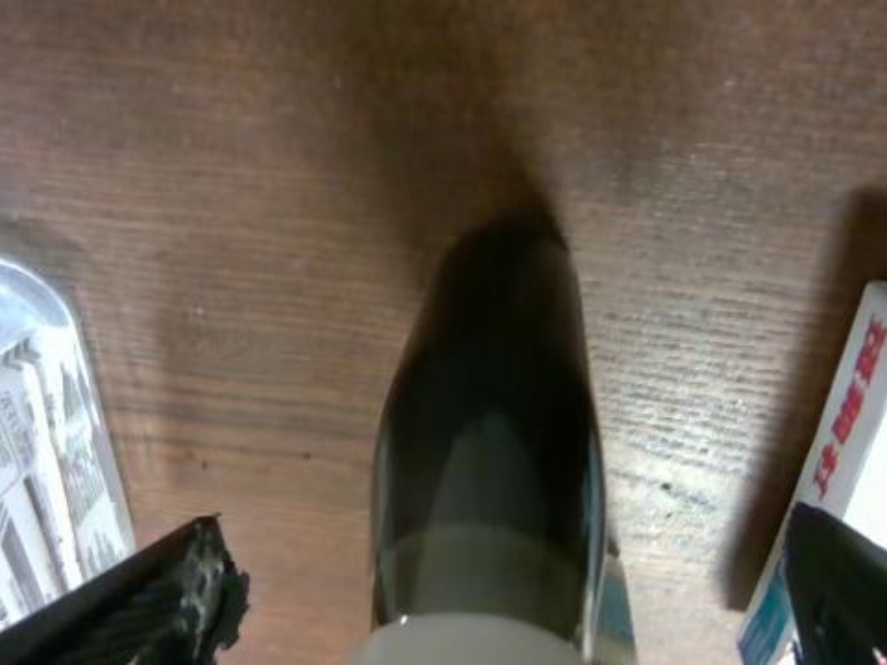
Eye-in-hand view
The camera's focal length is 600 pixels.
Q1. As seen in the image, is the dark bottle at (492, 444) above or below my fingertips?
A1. above

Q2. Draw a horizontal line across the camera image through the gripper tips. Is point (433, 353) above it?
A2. yes

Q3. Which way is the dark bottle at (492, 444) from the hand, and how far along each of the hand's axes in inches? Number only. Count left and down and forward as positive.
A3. (-0.1, -0.9, -0.2)

